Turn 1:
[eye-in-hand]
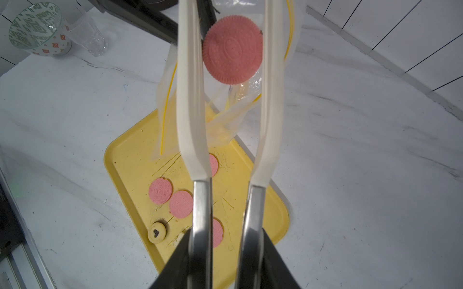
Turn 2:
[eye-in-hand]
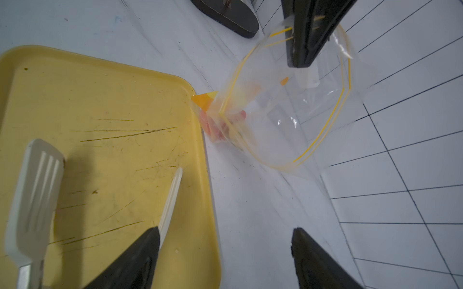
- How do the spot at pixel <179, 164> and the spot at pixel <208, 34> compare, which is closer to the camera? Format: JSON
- {"estimate": "spot at pixel <179, 164>"}
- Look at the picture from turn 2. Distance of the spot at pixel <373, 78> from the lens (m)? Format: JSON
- {"estimate_m": 0.342}
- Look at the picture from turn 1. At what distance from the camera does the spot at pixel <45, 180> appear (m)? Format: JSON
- {"estimate_m": 0.317}
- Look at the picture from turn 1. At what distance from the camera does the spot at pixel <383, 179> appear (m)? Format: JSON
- {"estimate_m": 0.274}
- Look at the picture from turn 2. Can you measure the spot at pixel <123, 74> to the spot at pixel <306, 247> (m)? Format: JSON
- {"estimate_m": 0.288}
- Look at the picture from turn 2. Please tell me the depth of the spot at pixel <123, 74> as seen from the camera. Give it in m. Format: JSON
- {"estimate_m": 0.240}
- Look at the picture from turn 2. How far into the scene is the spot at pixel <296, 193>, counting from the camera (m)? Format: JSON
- {"estimate_m": 0.348}
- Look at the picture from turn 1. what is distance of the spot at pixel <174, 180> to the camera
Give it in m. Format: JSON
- {"estimate_m": 0.297}
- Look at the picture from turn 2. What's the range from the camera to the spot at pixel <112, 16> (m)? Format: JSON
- {"estimate_m": 0.268}
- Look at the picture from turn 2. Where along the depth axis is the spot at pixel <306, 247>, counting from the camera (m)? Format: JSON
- {"estimate_m": 0.076}
